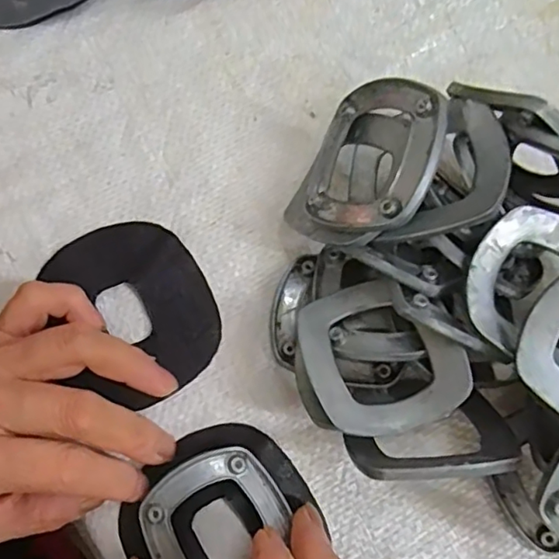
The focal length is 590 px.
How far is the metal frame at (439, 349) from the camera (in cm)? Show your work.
Edges: (315, 395), (461, 347)
Actual size ≈ 5.9 cm
Size in the image = √((461 − 315)² + (395 − 347)²) = 154 px
Distance from the camera = focal length × actual size ÷ size in the image = 590 × 5.9 ÷ 154 = 22.6 cm
